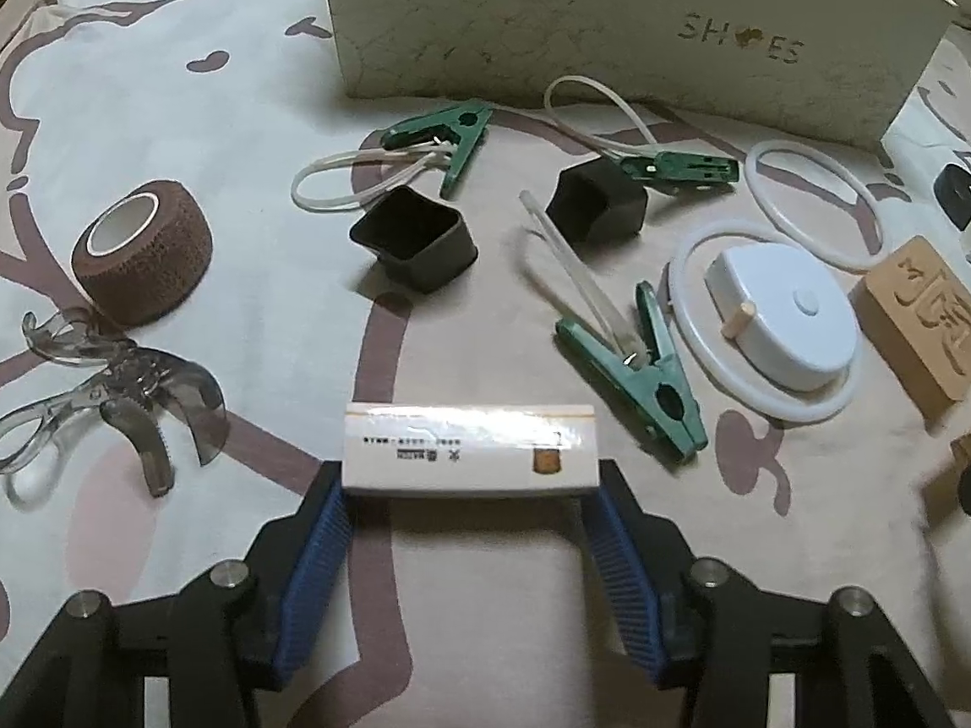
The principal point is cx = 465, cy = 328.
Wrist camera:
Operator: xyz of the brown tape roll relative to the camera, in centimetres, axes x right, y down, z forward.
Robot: -9.4, -2.5, 12.9
